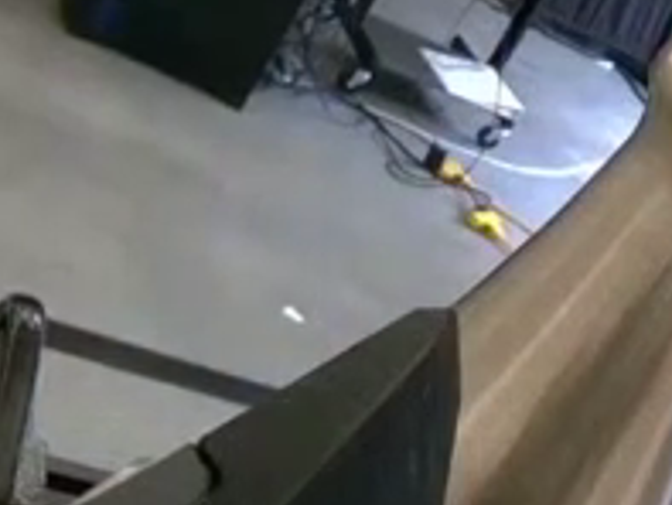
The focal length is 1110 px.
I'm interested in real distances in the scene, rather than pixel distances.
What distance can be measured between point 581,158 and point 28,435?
3.610 meters

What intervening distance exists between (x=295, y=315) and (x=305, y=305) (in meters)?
0.051

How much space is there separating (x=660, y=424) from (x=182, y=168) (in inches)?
90.41

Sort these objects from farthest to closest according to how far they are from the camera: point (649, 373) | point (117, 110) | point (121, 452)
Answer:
point (117, 110), point (121, 452), point (649, 373)

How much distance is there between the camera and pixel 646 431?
0.140 m

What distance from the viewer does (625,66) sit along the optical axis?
5010 millimetres

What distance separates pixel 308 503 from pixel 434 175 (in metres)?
2.990

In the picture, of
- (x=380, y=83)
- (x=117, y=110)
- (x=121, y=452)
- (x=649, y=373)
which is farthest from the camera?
(x=380, y=83)

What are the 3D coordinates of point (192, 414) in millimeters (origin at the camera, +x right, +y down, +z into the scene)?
(-203, 244, 1805)

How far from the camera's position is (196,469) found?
7.6 centimetres

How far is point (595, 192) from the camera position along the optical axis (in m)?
0.145

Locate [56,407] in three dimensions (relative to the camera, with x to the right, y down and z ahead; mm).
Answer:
(-371, 212, 1691)

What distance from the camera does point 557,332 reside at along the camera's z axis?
0.142m

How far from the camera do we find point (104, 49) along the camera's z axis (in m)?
2.694

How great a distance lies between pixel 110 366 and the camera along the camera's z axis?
5.936ft

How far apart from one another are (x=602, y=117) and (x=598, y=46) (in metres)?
0.716

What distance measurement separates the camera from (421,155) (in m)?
3.111

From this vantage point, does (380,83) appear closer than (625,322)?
No

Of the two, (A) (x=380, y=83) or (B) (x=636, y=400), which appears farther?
(A) (x=380, y=83)

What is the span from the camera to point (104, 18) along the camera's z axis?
2665mm

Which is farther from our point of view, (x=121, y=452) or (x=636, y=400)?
(x=121, y=452)

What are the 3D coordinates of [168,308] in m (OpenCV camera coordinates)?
(-0.266, 0.092, 1.998)

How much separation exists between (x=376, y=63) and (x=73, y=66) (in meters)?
0.947
